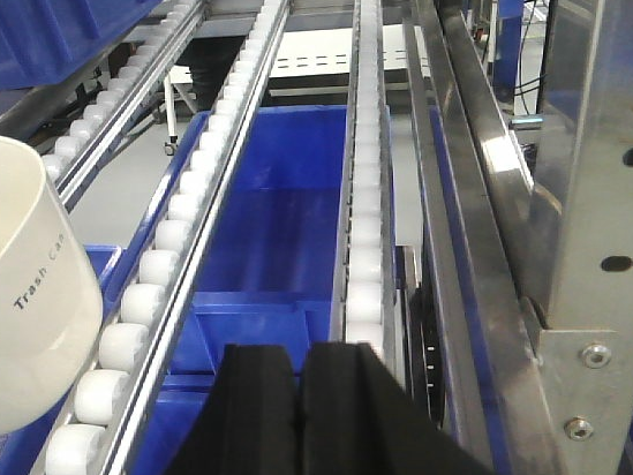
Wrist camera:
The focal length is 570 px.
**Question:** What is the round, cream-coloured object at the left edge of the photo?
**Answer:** It is a container labelled "Trash Can".

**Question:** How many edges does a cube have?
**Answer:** Twelve edges

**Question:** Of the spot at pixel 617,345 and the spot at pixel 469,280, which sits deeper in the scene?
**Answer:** spot at pixel 469,280

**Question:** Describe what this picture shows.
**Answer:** Metal rails lined with white rollers run away from the camera above blue plastic bins, with a cream-coloured container at the left, a metal structure at the right and dark gripper fingers at the bottom.

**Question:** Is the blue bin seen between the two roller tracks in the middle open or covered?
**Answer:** It is open at the top.

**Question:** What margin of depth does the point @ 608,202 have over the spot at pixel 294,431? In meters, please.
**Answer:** 0.147

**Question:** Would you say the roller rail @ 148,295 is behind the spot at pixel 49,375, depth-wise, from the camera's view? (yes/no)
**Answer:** yes

